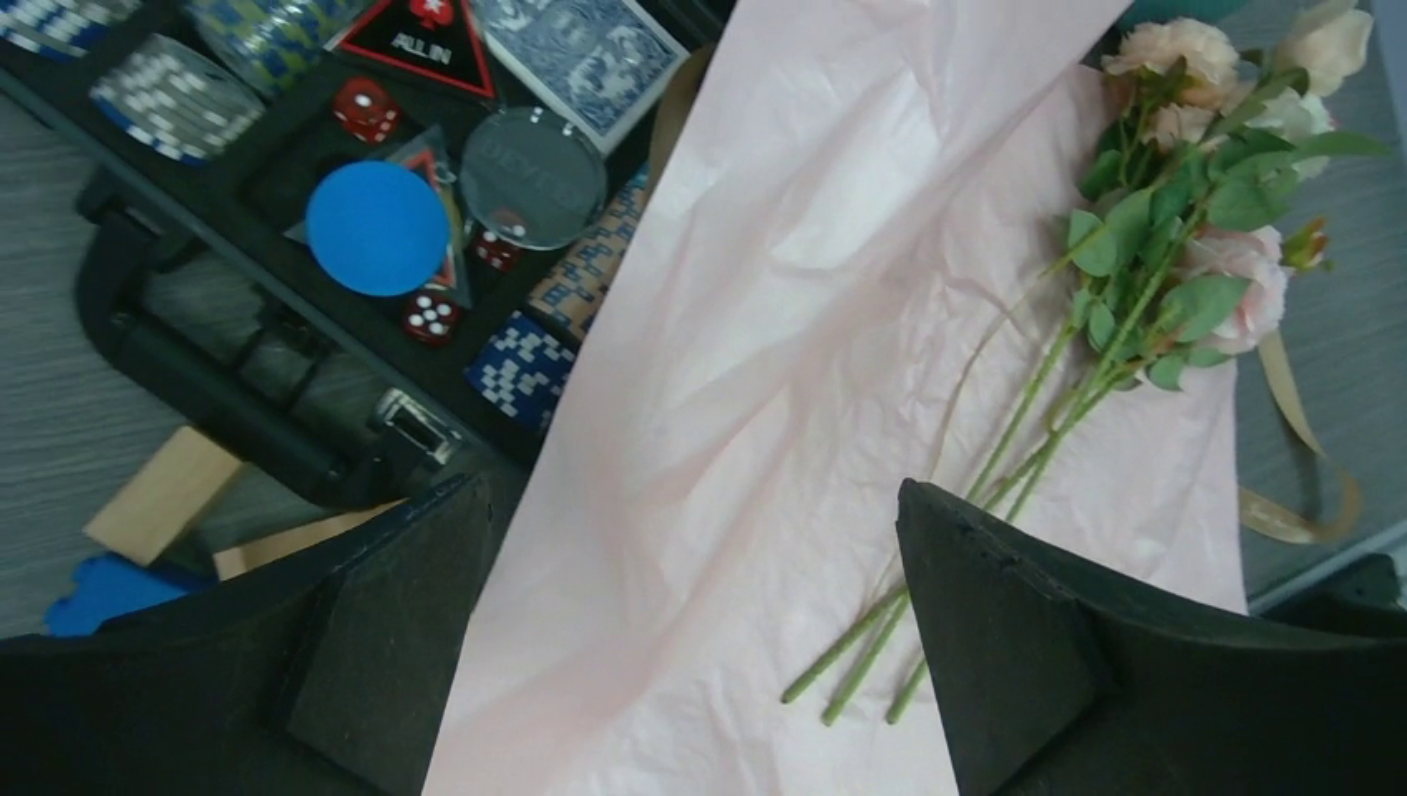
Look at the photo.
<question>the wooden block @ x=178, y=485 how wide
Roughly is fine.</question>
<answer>Roughly 0.03 meters.</answer>
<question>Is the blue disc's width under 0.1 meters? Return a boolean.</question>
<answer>True</answer>
